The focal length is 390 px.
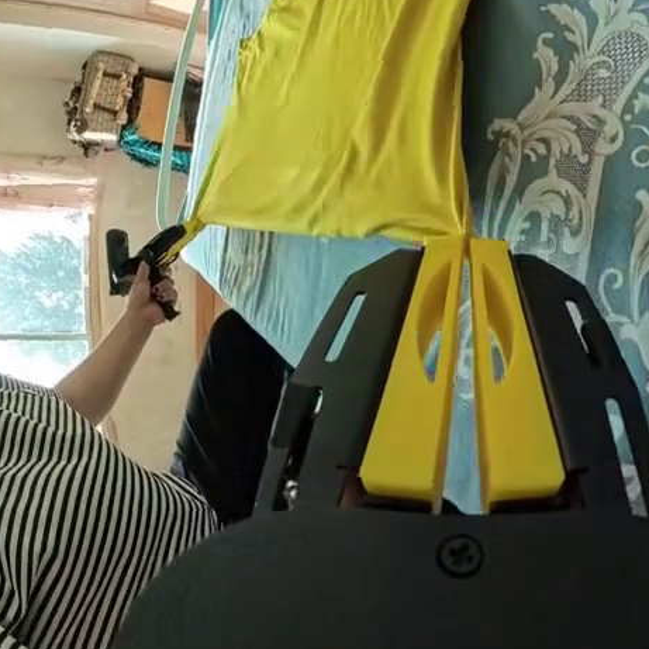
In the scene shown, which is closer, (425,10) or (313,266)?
(425,10)

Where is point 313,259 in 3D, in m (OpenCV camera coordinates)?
(-0.015, -0.078, 0.488)

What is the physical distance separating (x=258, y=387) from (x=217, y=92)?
0.896 metres

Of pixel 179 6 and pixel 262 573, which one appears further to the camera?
pixel 179 6

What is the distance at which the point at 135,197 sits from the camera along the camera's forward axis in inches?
139.48

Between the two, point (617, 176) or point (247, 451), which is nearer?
point (617, 176)

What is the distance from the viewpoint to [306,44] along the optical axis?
495 millimetres

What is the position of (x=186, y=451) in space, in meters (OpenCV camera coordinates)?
(-0.273, 0.242, 0.756)

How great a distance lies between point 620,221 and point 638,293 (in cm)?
4.0

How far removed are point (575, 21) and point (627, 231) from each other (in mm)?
143

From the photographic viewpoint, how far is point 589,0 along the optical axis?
0.479 feet

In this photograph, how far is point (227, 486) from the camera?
715mm

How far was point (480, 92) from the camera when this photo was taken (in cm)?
23.8

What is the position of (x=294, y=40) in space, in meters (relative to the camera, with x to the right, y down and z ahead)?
(-0.079, -0.438, 0.537)

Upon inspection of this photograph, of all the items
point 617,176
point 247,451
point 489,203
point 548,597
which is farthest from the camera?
point 247,451

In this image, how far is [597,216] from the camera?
0.557 ft

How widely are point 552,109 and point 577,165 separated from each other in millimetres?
43

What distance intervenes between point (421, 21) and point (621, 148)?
0.722 ft

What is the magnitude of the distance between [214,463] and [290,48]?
0.717 meters

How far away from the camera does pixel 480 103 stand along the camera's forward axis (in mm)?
239

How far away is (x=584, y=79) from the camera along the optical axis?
0.162 metres

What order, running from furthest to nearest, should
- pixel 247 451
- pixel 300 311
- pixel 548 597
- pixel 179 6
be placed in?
pixel 179 6 → pixel 247 451 → pixel 300 311 → pixel 548 597

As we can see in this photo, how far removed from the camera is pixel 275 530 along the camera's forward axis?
0.193 ft
